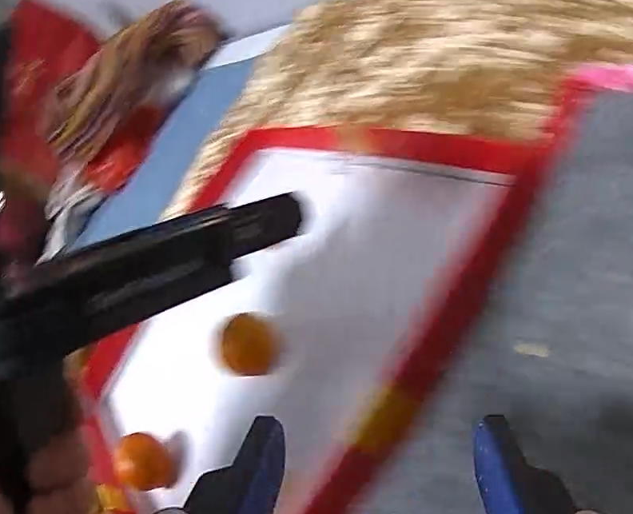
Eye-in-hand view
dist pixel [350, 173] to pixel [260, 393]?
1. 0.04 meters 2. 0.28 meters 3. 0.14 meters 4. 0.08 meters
3
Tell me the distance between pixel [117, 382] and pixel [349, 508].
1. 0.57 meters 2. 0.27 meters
2
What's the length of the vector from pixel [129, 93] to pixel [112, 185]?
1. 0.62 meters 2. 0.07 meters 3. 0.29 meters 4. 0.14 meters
4
